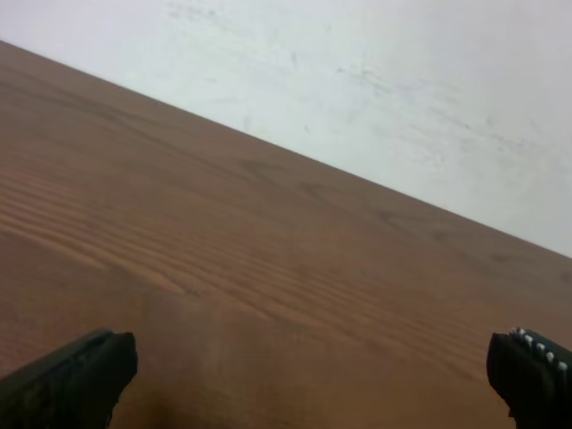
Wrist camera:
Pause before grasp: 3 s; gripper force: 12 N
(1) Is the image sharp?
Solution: No, it looks somewhat soft and blurry.
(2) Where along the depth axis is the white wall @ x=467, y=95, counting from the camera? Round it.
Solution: roughly 54 centimetres
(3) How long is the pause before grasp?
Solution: 3 s
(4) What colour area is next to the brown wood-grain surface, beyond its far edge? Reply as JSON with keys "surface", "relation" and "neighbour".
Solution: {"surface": "brown wood-grain surface", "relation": "next to", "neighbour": "white area"}
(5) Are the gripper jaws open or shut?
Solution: Open, wide apart
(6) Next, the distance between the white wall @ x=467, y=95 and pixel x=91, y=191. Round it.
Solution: roughly 50 centimetres
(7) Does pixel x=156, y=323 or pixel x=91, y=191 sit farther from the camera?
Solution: pixel x=91, y=191
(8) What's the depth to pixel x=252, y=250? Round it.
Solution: roughly 39 centimetres
